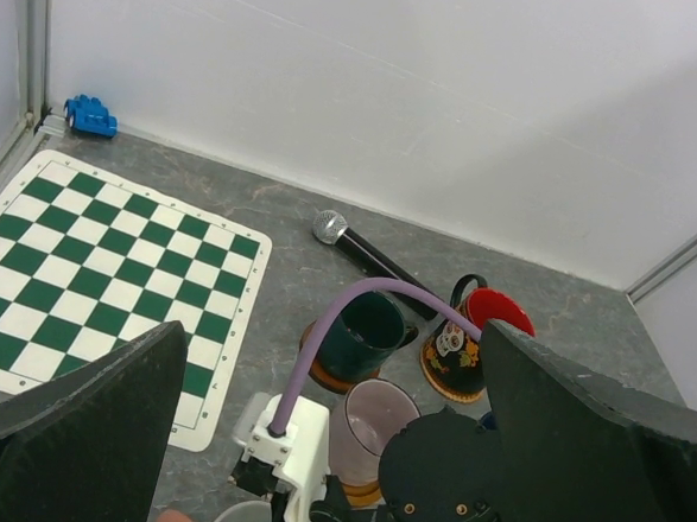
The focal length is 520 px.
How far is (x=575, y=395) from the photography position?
0.301 feet

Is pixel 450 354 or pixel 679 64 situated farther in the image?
pixel 679 64

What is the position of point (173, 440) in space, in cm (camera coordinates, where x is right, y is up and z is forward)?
(-17.4, -17.9, 50.4)

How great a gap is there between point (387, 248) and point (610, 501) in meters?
0.778

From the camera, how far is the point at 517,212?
96.1 cm

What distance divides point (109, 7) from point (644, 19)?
2.402 feet

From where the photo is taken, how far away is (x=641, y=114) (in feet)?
2.727

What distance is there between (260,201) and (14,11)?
39.2 cm

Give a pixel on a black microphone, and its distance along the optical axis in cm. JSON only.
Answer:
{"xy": [362, 250], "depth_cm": 76.9}

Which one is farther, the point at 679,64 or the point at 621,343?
the point at 621,343

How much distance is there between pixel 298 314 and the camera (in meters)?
0.679

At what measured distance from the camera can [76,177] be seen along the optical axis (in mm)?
672

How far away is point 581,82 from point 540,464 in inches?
32.01

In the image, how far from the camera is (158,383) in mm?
124

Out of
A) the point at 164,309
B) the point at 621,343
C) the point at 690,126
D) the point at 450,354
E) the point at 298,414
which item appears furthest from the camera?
the point at 621,343

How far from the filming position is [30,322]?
52.0cm

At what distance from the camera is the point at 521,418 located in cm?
11.7

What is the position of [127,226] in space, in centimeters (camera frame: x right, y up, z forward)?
(-28.4, 4.5, 65.6)
